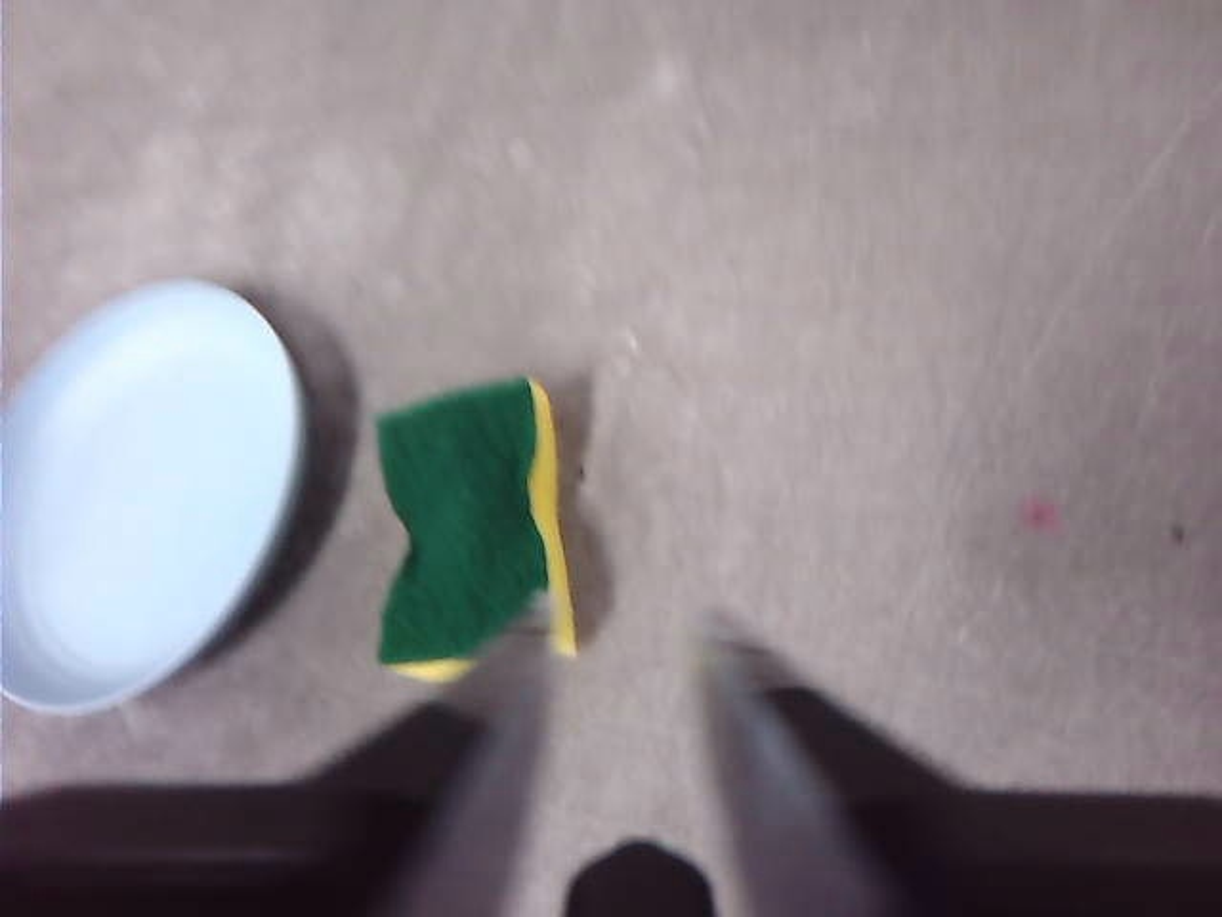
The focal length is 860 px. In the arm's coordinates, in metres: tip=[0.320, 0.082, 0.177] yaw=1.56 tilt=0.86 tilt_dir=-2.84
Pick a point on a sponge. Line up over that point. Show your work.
Sponge: at (468, 457)
Spot straight below the gripper: (794, 742)
Gap right in the image ~ -0.103 m
Gap up in the image ~ 0.097 m
Image right, in the arm's axes = (cos(yaw), sin(yaw)) = (cos(1.56), sin(1.56)) = (0.011, 1.000)
Image up, in the arm's axes = (-sin(yaw), cos(yaw)) = (-1.000, 0.011)
Move = gap right * image right + gap up * image up = -0.103 * (0.011, 1.000) + 0.097 * (-1.000, 0.011) = (-0.098, -0.102) m
Goal = tip + move = (0.320, 0.082) + (-0.098, -0.102) = (0.222, -0.020) m
Distance to move = sqrt((-0.098)**2 + (-0.102)**2) = 0.141 m
Lined up to begin with (within 0.02 m)? 0.141 >= 0.02, so no
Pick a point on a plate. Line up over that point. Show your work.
Plate: at (155, 434)
Spot straight below the gripper: (794, 742)
Gap right in the image ~ -0.291 m
Gap up in the image ~ 0.149 m
Image right, in the arm's axes = (cos(yaw), sin(yaw)) = (cos(1.56), sin(1.56)) = (0.011, 1.000)
Image up, in the arm's axes = (-sin(yaw), cos(yaw)) = (-1.000, 0.011)
Move = gap right * image right + gap up * image up = -0.291 * (0.011, 1.000) + 0.149 * (-1.000, 0.011) = (-0.152, -0.289) m
Goal = tip + move = (0.320, 0.082) + (-0.152, -0.289) = (0.168, -0.207) m
Distance to move = sqrt((-0.152)**2 + (-0.289)**2) = 0.327 m
Lined up to begin with (within 0.02 m)? 0.327 >= 0.02, so no
